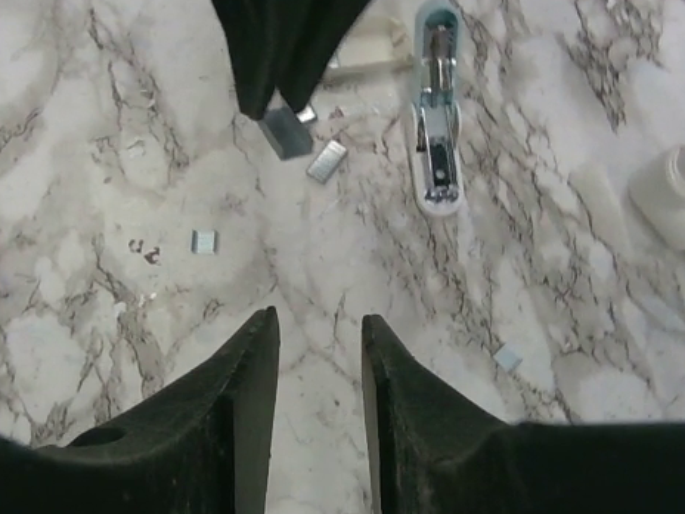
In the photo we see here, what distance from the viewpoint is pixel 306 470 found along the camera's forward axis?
0.301 meters

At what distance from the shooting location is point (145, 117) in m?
0.346

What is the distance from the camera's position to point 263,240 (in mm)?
330

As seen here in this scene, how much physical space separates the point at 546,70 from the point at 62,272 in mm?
313

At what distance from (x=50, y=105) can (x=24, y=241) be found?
0.280ft

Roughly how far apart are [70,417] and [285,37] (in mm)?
237

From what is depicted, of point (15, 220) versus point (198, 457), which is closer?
point (198, 457)

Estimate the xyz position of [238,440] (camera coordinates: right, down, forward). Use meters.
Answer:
(-0.017, 0.030, 0.095)

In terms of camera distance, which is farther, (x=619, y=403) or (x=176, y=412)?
(x=619, y=403)

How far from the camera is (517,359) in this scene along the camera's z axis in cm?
31.7

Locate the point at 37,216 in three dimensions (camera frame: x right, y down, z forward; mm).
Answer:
(-175, -23, 329)

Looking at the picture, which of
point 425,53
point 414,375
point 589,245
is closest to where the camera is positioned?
point 414,375

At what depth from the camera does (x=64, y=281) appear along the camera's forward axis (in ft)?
1.053

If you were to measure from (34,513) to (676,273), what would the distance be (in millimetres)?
361

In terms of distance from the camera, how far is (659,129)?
35.3cm

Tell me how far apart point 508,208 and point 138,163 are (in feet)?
0.718

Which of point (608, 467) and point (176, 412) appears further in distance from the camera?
point (176, 412)

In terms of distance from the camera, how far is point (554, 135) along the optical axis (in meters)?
0.350

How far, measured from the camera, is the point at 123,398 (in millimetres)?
307

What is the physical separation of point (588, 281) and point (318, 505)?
0.633 ft

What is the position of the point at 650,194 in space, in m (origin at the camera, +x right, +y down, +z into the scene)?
(0.168, -0.034, 0.315)

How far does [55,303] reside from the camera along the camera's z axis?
318mm

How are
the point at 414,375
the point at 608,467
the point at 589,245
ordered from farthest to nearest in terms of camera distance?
the point at 589,245
the point at 414,375
the point at 608,467
